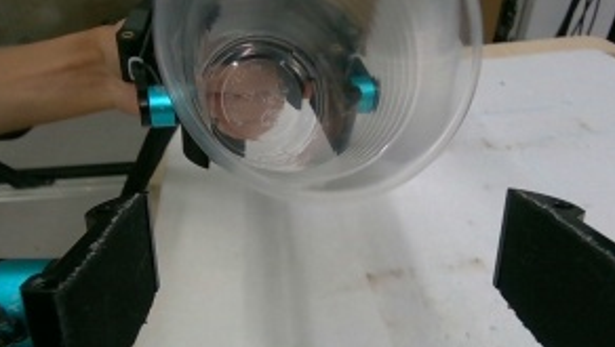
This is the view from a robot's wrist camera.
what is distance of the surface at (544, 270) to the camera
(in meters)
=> 0.088 meters.
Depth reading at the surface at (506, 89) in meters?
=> 0.492 meters.
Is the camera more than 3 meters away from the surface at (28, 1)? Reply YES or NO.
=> NO.
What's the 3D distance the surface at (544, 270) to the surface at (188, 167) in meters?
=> 0.336 meters.
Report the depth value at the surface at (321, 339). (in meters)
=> 0.246 meters.
